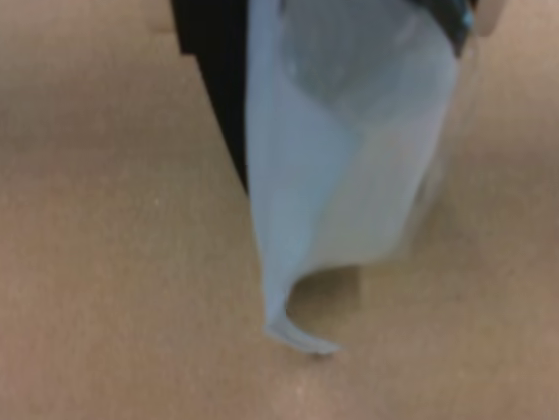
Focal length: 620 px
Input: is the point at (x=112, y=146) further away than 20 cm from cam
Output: nope
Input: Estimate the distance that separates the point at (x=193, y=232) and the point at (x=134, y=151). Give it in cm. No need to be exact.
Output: Somewhere around 2 cm.
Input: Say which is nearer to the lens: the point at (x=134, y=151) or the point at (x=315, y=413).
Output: I'd say the point at (x=315, y=413).
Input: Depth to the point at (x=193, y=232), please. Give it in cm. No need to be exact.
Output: Looks like 12 cm.
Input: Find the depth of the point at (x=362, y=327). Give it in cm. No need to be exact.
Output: Depth: 12 cm.
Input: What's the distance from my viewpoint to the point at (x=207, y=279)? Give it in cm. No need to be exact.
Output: The camera is 12 cm from the point at (x=207, y=279).
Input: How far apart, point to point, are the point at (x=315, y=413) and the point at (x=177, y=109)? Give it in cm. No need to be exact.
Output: Just about 7 cm.
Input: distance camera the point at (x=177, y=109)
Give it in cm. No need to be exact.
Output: The depth is 14 cm.
